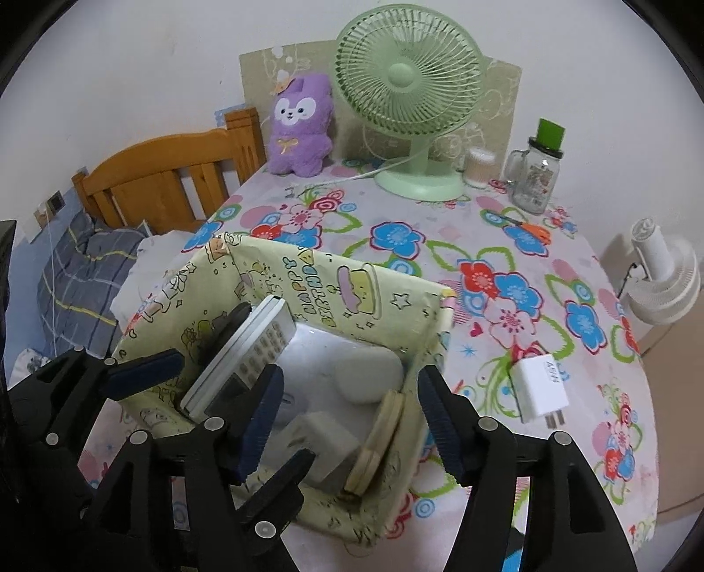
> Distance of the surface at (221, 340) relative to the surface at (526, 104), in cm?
66.1 centimetres
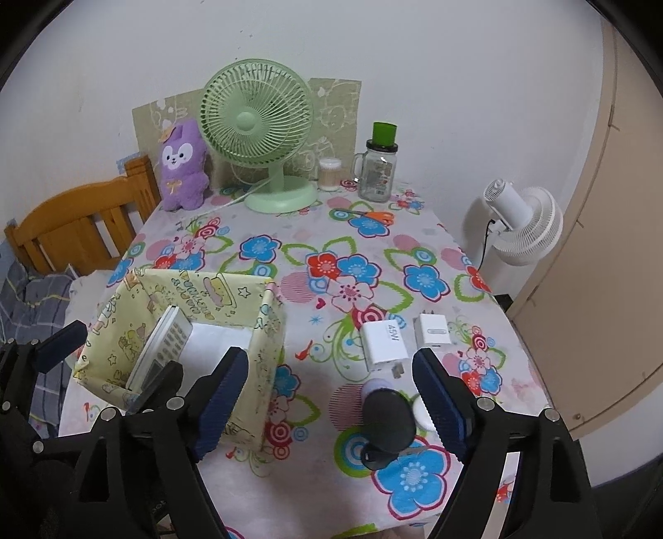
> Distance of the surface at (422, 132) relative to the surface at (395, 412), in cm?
67.8 centimetres
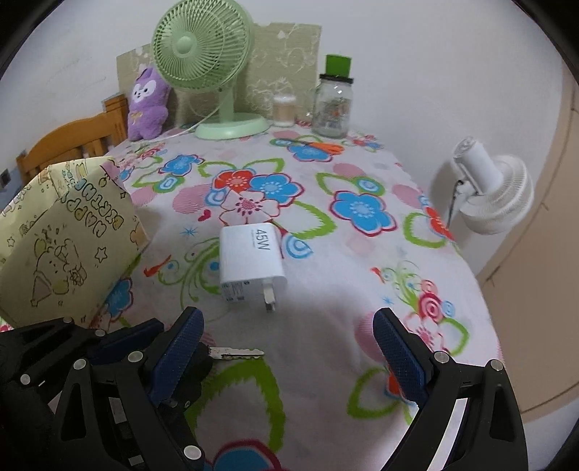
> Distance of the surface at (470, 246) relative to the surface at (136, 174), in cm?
126.5 centimetres
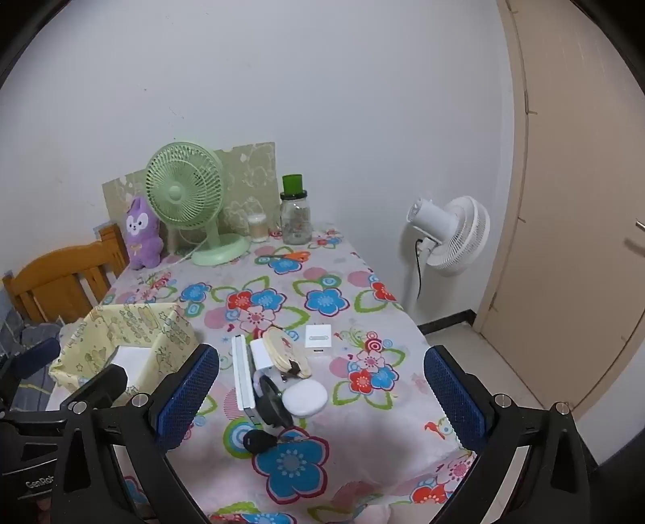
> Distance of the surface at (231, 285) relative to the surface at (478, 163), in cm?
103.0 centimetres
